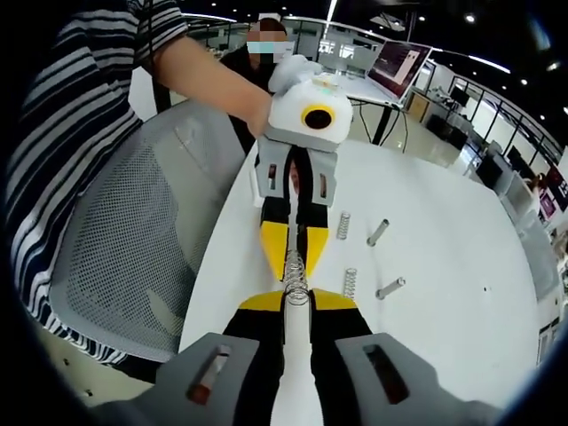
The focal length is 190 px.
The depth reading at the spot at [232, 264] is 247mm.
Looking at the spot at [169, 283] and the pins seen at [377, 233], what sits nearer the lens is the spot at [169, 283].
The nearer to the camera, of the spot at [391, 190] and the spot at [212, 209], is the spot at [212, 209].
